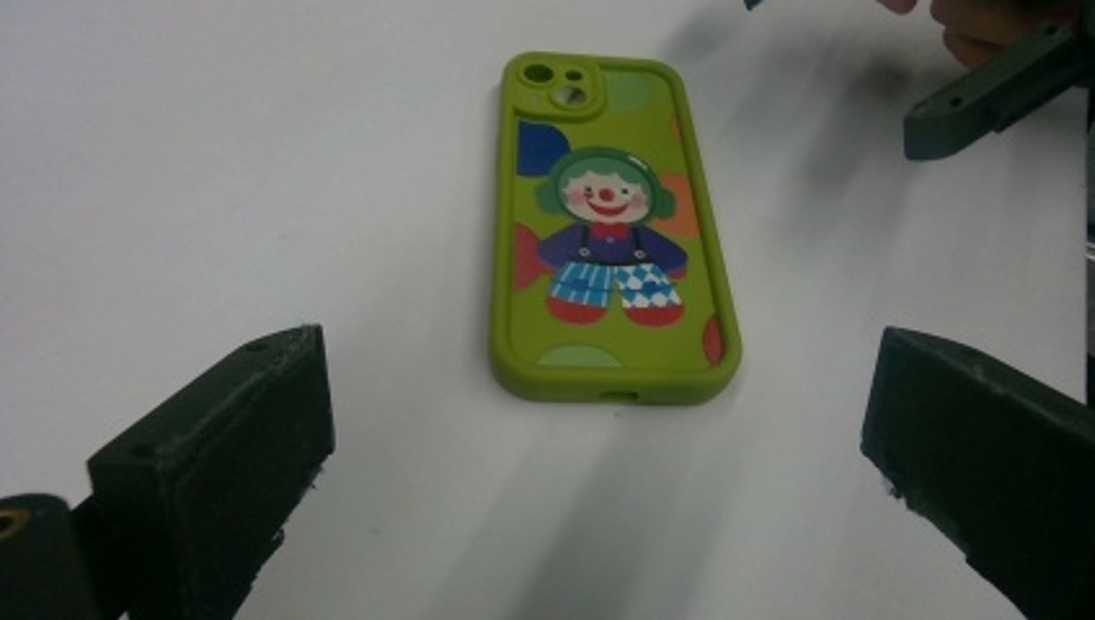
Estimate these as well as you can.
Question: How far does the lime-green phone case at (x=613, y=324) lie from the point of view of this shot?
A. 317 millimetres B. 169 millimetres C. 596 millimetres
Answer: B. 169 millimetres

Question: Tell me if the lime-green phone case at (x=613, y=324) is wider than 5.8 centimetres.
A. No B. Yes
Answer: B. Yes

